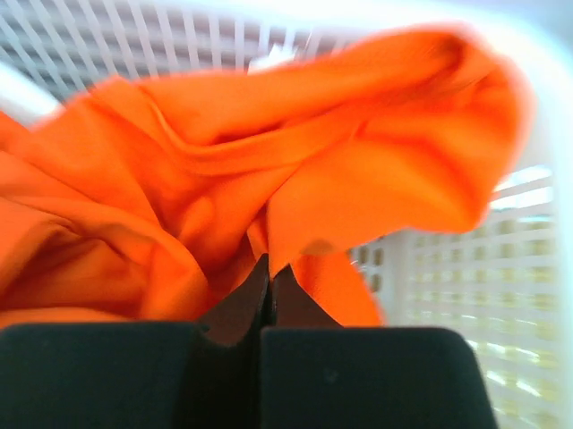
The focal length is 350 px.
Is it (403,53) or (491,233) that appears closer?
(403,53)

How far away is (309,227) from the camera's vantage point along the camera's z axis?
13.2 centimetres

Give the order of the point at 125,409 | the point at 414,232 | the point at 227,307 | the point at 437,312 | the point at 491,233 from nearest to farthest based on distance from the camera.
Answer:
1. the point at 125,409
2. the point at 227,307
3. the point at 491,233
4. the point at 437,312
5. the point at 414,232

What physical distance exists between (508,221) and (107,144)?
0.172m

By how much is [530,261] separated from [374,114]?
8.4 cm

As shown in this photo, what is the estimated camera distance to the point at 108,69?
0.538ft

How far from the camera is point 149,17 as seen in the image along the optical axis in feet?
0.452

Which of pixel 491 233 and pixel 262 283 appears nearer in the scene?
pixel 262 283

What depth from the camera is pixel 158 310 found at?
0.457 feet

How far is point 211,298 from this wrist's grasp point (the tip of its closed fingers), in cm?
3.3

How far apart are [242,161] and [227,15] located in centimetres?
5.5

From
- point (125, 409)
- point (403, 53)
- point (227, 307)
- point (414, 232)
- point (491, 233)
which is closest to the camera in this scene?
point (125, 409)

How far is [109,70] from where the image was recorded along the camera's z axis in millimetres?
164

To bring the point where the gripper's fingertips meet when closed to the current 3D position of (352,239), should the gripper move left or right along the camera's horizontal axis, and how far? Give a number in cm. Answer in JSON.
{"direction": "right", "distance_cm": 3.1}

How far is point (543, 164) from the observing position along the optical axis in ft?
0.449

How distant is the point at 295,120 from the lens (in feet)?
0.450

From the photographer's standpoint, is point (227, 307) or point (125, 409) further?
point (227, 307)

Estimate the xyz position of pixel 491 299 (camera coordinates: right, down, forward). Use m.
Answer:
(0.088, 0.035, 0.150)

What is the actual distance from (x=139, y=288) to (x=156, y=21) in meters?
0.110

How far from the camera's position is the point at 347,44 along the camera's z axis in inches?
5.40

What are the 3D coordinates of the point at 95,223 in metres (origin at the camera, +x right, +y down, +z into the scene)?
(-0.079, 0.002, 0.142)

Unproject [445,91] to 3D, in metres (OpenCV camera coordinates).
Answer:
(0.060, -0.049, 0.134)

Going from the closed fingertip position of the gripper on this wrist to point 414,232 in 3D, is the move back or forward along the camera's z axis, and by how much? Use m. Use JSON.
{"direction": "forward", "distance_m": 0.054}

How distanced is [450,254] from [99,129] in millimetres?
173

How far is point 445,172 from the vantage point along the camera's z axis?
136mm

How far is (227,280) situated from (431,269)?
0.109m

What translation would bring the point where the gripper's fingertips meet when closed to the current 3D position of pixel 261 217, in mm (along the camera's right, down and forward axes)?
(-5, -19, -2)
